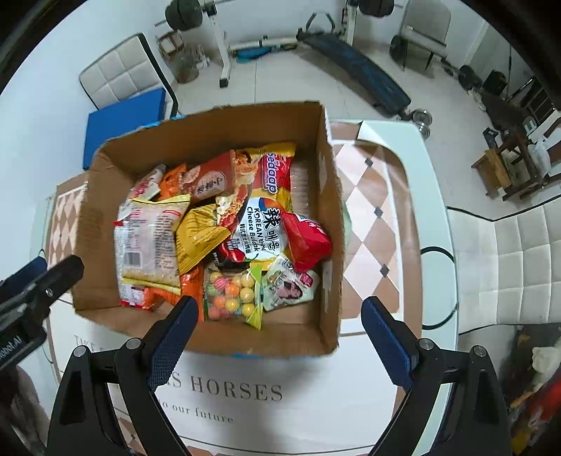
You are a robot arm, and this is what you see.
What's the depth to the spot at pixel (194, 96) in cm?
118.3 cm.

Which lies at the greater depth: the spot at pixel (252, 380) or the point at (307, 239)?
The spot at pixel (252, 380).

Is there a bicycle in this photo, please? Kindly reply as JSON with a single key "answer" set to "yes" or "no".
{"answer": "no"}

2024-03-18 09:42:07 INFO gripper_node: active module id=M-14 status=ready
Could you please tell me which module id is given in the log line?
M-14

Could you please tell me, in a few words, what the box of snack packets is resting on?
On a table

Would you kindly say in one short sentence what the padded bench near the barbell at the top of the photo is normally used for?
It is normally used for lying or sitting on while lifting weights.

Estimate the distance that separates the open cardboard box at (333, 210) and the spot at pixel (349, 92). In cm, please.
134.3 cm.

